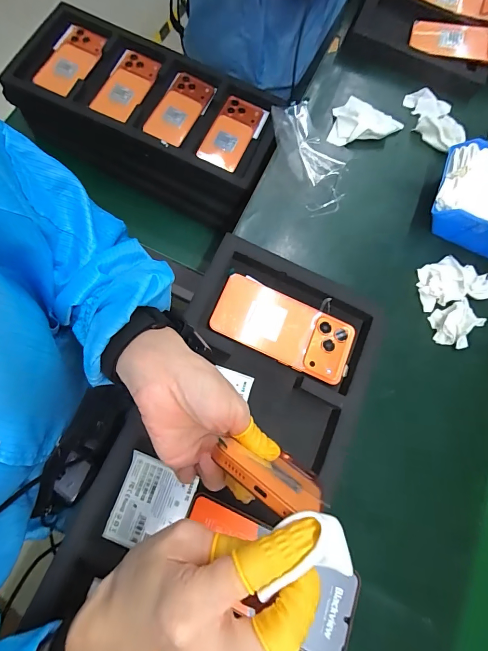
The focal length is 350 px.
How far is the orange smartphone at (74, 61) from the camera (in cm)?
65.1
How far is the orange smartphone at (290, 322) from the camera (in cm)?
41.1
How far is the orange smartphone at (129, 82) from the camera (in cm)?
65.1
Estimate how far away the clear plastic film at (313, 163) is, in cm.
50.0
